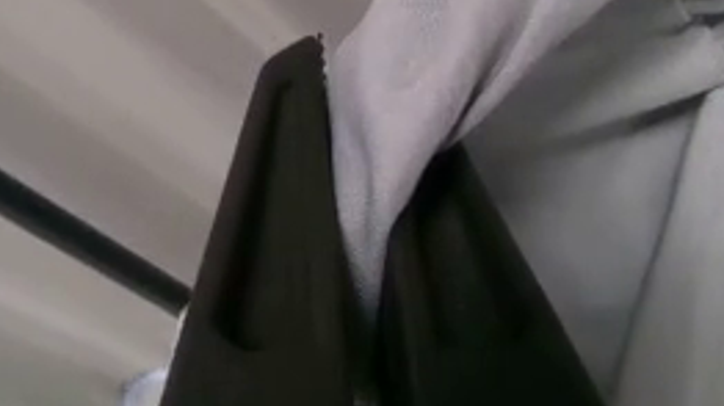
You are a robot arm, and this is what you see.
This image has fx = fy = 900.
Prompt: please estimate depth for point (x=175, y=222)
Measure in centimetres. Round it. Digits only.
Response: 132

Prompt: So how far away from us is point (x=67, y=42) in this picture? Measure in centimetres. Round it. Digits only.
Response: 107

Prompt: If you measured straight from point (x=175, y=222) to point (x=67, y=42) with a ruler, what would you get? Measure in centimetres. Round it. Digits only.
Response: 35

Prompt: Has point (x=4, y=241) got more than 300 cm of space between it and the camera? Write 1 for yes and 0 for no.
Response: 0

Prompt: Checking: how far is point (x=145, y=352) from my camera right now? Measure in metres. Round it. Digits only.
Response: 1.46

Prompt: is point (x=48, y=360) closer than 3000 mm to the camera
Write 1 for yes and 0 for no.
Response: 1

